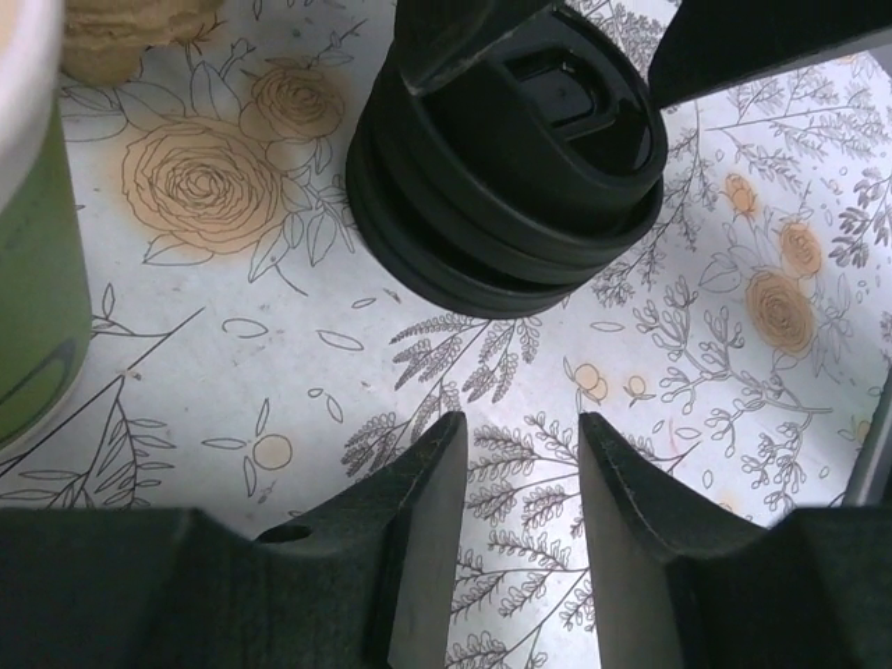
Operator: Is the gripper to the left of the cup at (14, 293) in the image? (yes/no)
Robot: No
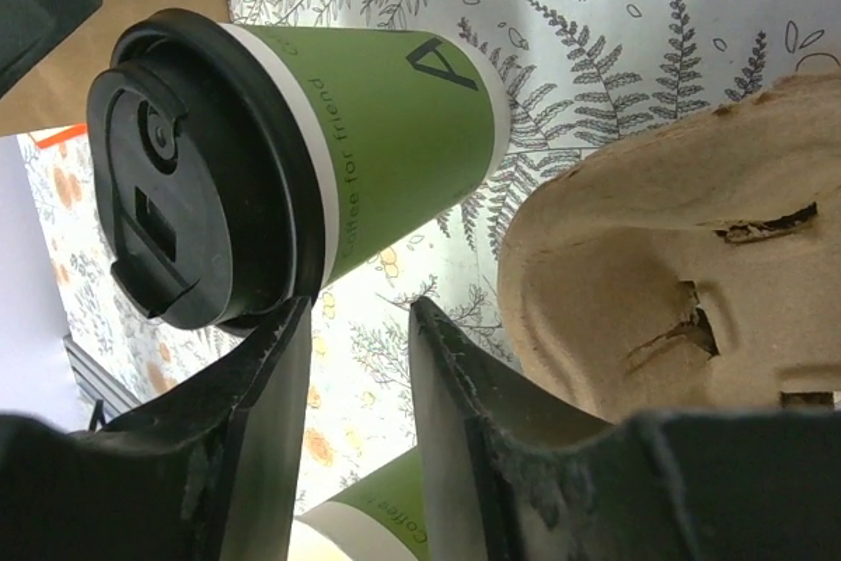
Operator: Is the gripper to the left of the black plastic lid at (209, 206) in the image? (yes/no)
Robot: No
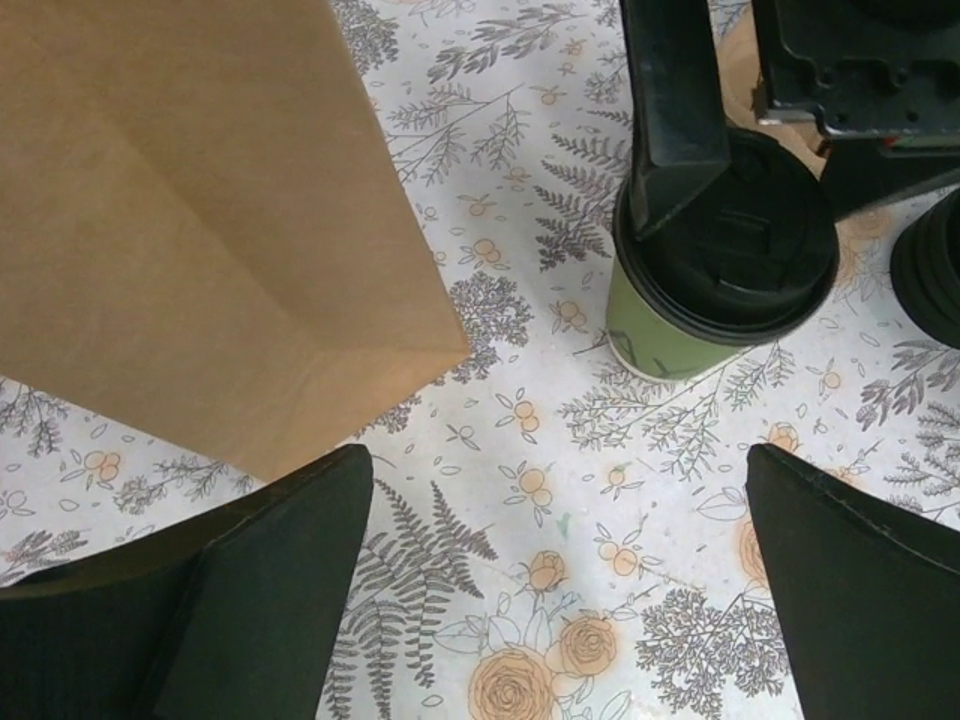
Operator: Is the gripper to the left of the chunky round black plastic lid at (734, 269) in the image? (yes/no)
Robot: Yes
